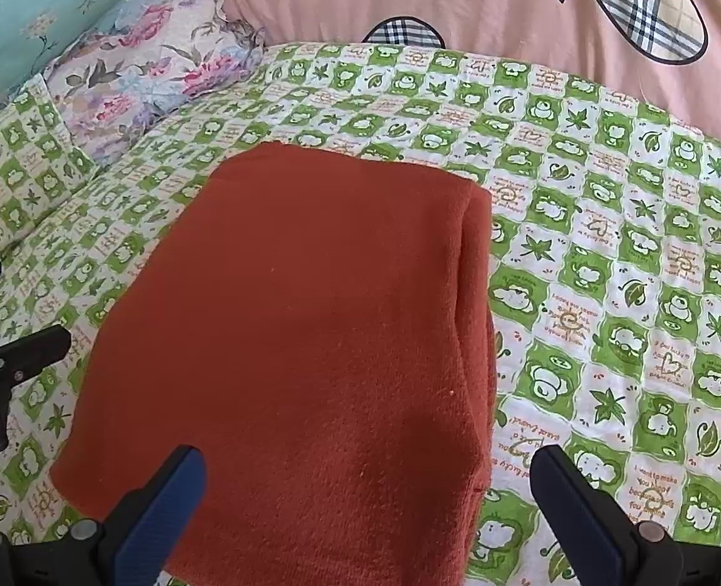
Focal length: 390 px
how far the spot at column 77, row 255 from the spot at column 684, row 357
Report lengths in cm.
about 54.7 centimeters

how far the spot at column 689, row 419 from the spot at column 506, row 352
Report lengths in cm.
about 13.3 centimeters

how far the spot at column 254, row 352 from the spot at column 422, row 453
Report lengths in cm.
about 9.4 centimeters

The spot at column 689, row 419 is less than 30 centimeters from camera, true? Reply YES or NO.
YES

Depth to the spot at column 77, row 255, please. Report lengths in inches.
about 13.1 inches

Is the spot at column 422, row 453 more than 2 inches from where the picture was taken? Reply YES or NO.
YES

